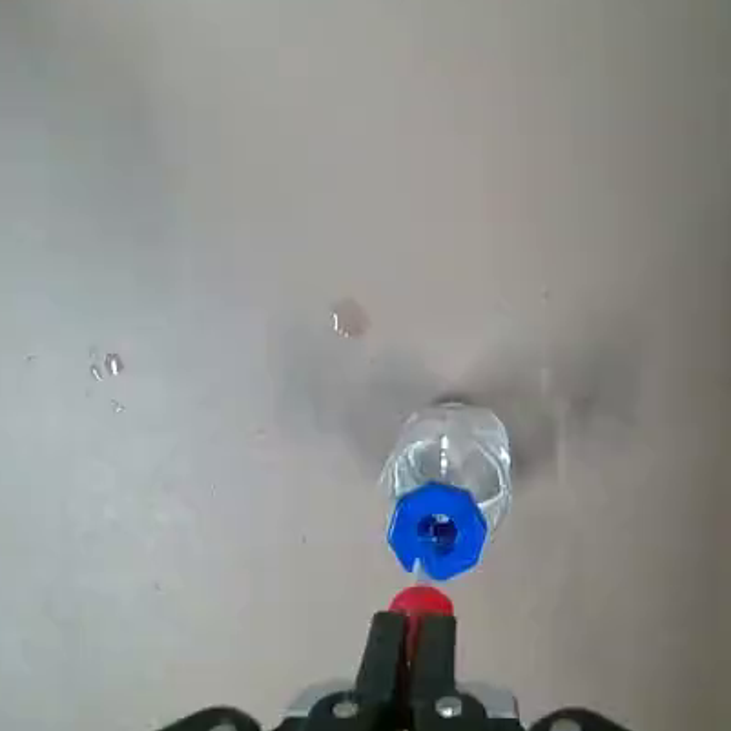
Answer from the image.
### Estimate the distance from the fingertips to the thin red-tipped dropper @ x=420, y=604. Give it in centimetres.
Roughly 0.9 centimeters

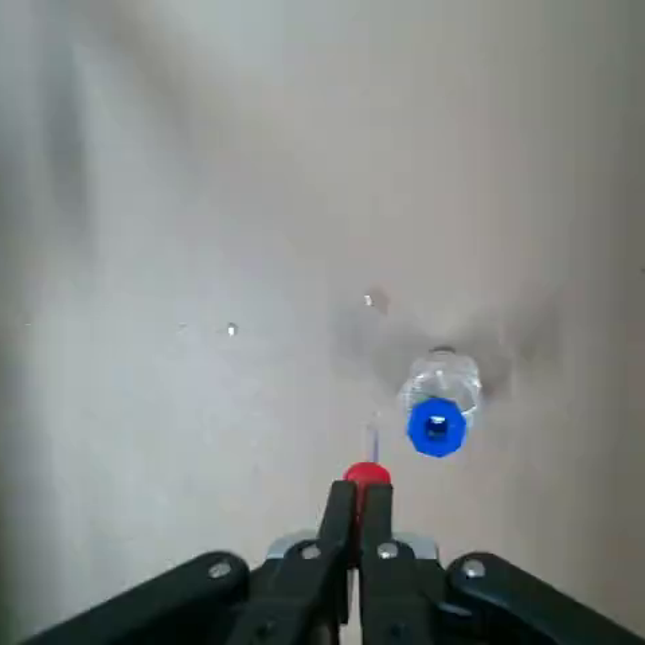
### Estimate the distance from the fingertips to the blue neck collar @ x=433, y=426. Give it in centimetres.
Roughly 16.9 centimeters

